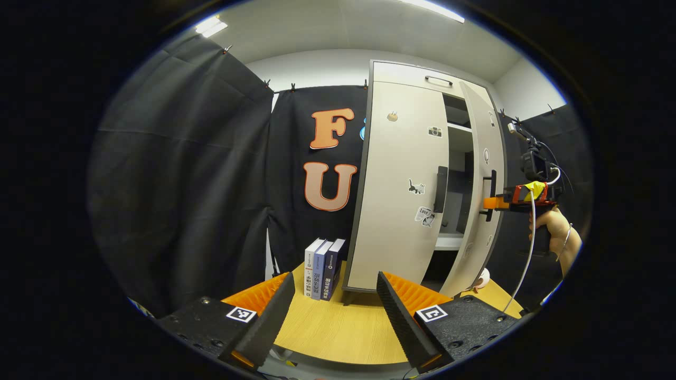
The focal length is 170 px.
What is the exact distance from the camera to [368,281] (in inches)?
20.82

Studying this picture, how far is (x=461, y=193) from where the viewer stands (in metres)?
0.717

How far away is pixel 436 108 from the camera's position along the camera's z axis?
0.450m

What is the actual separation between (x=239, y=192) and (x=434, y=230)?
39.91 inches

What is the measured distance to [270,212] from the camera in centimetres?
116.2

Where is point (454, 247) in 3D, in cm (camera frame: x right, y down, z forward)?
(42.0, 22.1, 46.7)

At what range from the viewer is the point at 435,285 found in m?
0.495

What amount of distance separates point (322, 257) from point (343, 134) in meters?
0.886

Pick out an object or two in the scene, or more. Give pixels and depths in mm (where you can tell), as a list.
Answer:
- table (338, 332)
- beige shoe cabinet (401, 74): 460 mm
- drawer handle (439, 80): 434 mm

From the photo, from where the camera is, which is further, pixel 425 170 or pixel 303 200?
pixel 303 200

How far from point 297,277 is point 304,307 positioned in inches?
10.09

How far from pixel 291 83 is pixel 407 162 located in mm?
1332

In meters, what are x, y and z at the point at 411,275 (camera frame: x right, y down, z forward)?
(0.266, 0.338, 0.496)

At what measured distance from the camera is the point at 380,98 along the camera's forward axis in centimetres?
48.2

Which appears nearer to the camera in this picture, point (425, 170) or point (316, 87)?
point (425, 170)

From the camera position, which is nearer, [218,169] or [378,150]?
[378,150]

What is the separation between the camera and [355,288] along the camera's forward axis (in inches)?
21.31

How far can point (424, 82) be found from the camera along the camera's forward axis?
0.448 meters
